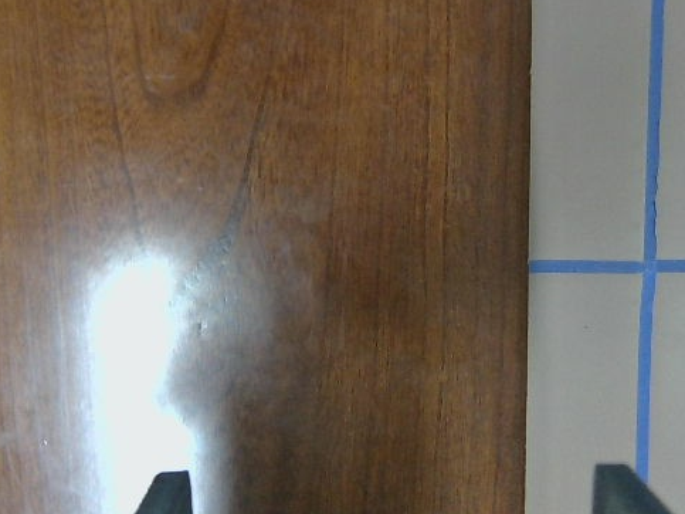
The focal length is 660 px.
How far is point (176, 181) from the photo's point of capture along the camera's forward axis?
0.281 metres

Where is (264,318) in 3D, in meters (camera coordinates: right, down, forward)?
(-0.034, 0.027, 0.287)

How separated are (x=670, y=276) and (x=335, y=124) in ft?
1.162

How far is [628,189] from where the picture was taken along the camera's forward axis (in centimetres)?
50.8

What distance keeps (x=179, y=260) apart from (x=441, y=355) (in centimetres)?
12.2

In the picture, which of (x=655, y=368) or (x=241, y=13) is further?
(x=655, y=368)

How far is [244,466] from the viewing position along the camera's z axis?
0.955 feet

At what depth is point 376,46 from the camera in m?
0.281

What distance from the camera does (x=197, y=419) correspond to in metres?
0.289

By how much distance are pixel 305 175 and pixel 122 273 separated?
89 millimetres

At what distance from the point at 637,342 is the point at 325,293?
1.097ft

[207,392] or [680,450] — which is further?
[680,450]

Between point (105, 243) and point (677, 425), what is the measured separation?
460 millimetres

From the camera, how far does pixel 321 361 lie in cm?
28.9

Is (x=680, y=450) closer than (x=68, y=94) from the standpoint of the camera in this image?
No

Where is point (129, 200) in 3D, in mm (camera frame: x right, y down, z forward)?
(-91, -24, 281)

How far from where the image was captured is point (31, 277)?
0.281m

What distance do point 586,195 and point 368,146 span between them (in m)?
0.284

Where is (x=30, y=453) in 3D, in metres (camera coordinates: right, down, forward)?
(-0.136, 0.085, 0.286)

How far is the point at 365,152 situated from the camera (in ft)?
0.931

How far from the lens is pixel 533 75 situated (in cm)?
49.8
